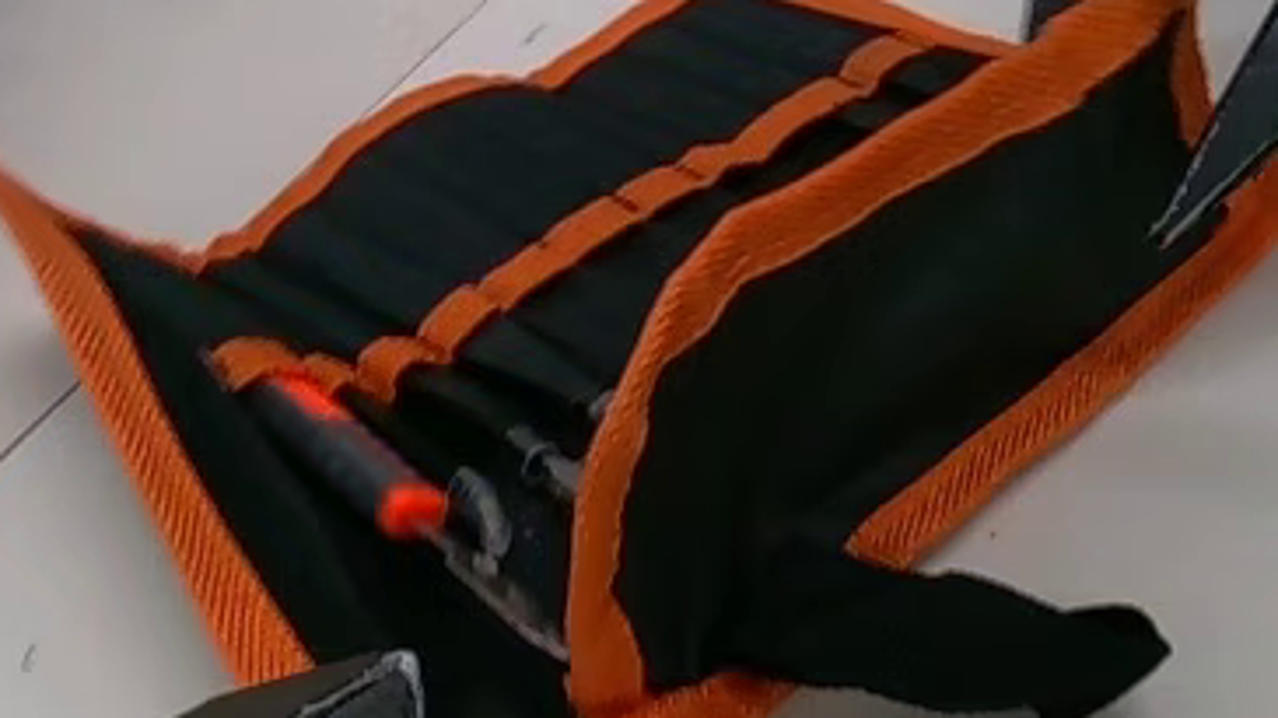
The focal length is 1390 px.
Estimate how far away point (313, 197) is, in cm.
27.0
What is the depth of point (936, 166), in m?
0.181
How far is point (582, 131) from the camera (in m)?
0.274
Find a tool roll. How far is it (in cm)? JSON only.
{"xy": [733, 295], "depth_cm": 16.7}
